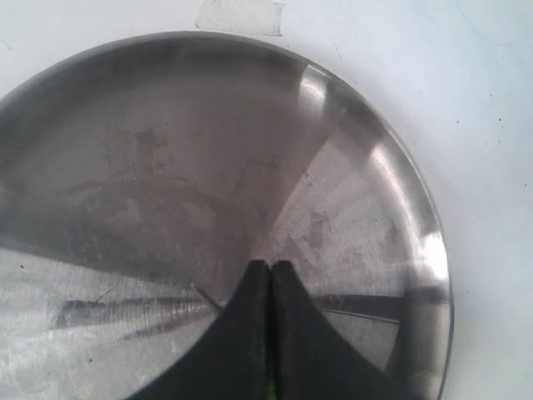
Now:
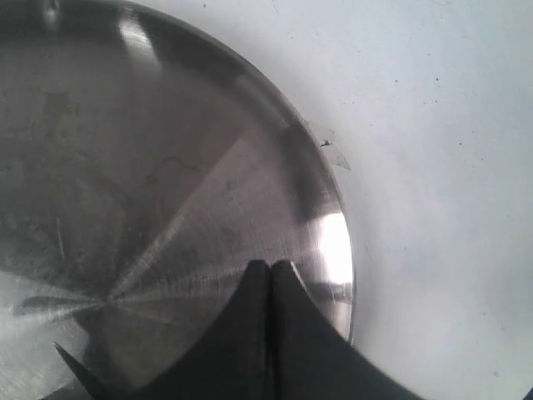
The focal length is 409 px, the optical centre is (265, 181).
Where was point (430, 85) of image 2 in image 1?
[492, 125]
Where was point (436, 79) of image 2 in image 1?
[499, 119]
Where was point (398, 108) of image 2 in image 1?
[460, 148]
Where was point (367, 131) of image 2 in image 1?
[428, 171]
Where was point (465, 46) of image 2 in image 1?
[527, 86]
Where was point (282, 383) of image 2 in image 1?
on the gripper
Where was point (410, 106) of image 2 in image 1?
[472, 146]
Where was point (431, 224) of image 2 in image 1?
[495, 267]
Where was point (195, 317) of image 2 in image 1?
hidden
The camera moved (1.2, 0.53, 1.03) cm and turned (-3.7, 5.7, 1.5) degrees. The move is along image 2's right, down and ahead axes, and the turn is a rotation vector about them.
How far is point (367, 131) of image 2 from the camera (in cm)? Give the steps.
Same point in image 1: (428, 171)
Lens distortion: small
With the camera's turn undone = (428, 171) rotated by (3.7, -5.7, -1.5) degrees = (382, 142)
Disparity in x = 382 - 367 = 15 px
Pixels from centre = 382 - 265 = 117 px
Depth = (focal length * move right - pixels from centre * move ahead) / disparity = (409 * 1.2 - 117 * 1.03) / 15 = (490.8 - 120.51) / 15 = 370.29 / 15 = 24.7 cm
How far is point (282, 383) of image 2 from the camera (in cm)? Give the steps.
Same point in image 1: it moves with the camera, so can't triangulate
Depth ≈ 6.5 cm
